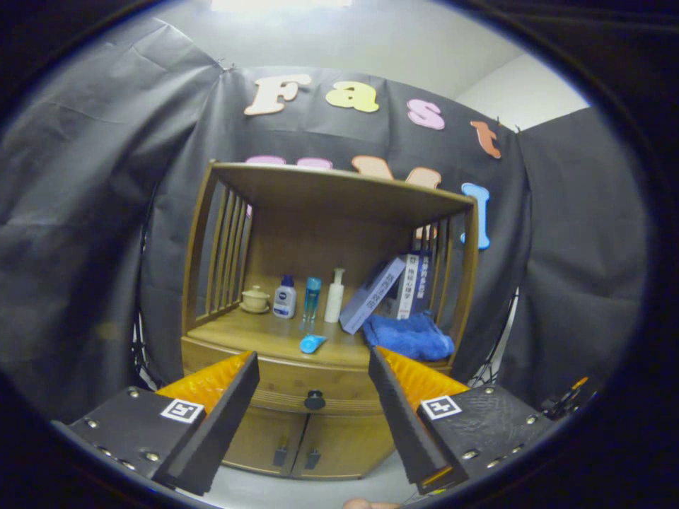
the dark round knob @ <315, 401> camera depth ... 32.1 cm
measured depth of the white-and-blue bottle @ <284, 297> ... 61.2 cm
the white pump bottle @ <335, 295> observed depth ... 66.3 cm
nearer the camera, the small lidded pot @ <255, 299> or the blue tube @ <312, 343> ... The blue tube
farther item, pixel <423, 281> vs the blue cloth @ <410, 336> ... Pixel <423, 281>
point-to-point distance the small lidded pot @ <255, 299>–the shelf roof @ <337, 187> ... 39.4 cm
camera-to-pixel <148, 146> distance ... 47.7 cm
